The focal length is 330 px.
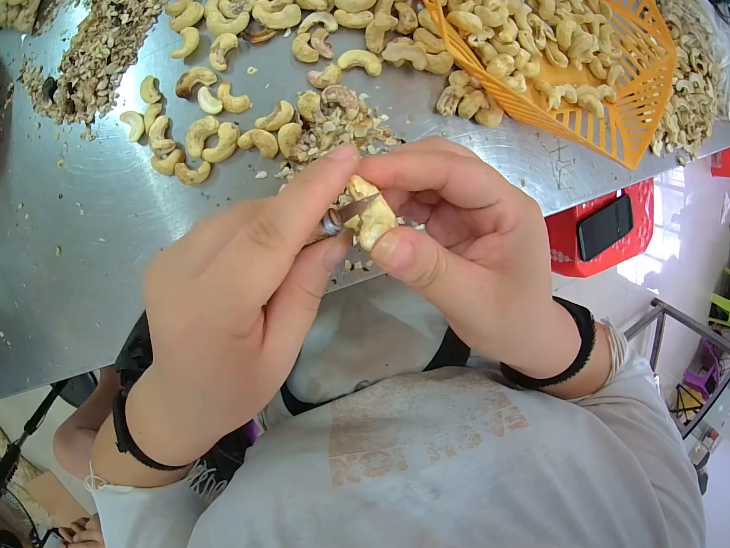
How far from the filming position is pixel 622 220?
1.614ft

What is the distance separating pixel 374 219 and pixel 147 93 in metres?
0.183

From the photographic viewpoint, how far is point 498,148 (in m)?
0.212

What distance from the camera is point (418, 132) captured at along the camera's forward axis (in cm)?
20.1

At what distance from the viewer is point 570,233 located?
50.5cm

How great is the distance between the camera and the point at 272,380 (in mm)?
121

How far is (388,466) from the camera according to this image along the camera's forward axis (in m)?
0.152

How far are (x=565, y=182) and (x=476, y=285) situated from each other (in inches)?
7.28

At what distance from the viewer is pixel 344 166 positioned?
4.00 inches

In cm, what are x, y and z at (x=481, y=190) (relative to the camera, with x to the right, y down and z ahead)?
(4.2, -3.0, 11.1)

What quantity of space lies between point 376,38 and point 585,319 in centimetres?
22.4

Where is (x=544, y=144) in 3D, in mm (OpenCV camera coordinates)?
(141, -100, 215)

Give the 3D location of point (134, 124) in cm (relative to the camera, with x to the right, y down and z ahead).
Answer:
(-15.4, -10.0, 16.5)

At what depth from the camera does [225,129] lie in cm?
17.3

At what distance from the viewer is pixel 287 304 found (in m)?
0.119
